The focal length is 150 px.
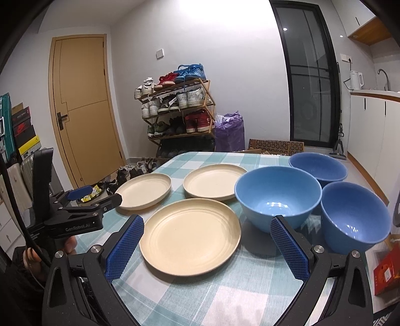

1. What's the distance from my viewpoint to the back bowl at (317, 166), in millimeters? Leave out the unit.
366
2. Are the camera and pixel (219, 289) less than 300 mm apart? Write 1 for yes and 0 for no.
1
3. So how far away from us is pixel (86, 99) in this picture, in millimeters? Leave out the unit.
1330
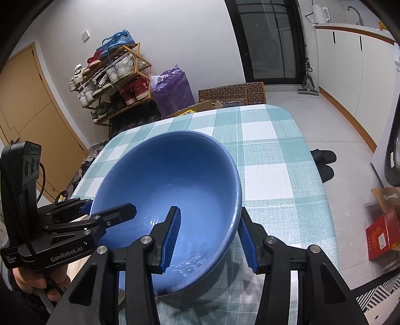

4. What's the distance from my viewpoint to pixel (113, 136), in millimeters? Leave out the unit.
1147
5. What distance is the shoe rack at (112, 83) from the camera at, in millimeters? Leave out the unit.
759
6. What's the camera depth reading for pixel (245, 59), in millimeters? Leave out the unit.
1285
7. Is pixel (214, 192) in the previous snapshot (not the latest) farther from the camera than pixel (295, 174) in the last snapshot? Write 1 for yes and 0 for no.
1
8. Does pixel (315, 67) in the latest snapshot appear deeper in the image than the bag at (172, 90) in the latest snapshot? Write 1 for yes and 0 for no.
1
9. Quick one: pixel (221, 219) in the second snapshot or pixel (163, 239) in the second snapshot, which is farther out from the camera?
pixel (221, 219) in the second snapshot
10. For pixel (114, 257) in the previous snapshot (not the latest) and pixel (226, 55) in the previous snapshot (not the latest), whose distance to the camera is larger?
pixel (226, 55) in the previous snapshot (not the latest)
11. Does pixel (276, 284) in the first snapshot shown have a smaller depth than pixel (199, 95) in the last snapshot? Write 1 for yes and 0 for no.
1
